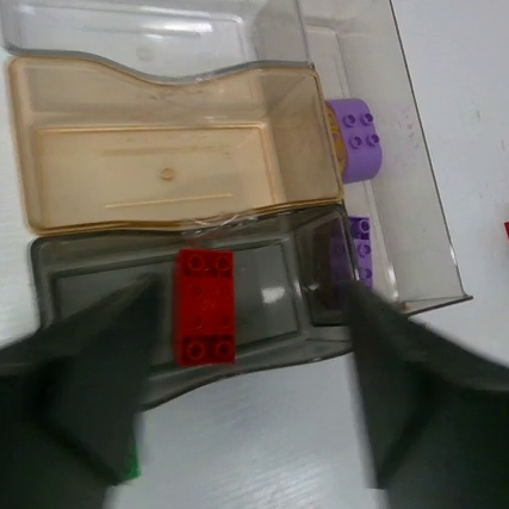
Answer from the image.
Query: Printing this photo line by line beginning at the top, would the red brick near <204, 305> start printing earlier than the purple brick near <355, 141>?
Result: no
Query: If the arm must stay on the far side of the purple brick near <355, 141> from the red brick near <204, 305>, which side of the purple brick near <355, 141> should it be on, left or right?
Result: right
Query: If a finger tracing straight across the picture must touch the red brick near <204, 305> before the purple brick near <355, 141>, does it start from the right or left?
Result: left
